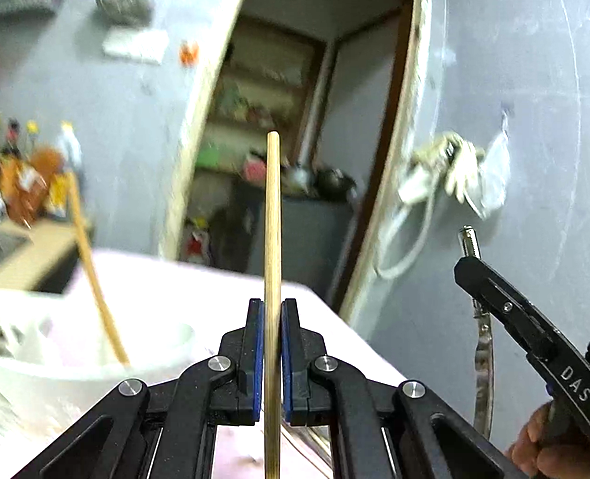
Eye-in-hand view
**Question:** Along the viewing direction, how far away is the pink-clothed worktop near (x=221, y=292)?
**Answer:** 49 centimeters

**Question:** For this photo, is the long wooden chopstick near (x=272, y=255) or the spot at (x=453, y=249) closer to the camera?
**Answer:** The long wooden chopstick near (x=272, y=255)

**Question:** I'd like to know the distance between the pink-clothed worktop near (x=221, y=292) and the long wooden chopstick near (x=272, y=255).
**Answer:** 39 centimeters

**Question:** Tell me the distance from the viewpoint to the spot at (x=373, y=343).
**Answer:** 112 centimeters

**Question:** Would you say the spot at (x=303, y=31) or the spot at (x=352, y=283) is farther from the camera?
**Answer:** The spot at (x=303, y=31)

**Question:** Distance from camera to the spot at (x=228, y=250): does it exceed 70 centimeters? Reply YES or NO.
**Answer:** YES

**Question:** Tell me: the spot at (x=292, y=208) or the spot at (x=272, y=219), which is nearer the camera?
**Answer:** The spot at (x=272, y=219)

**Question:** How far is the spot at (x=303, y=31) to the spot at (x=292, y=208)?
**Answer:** 151 centimeters

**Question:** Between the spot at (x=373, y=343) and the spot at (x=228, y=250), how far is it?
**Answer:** 89 centimeters

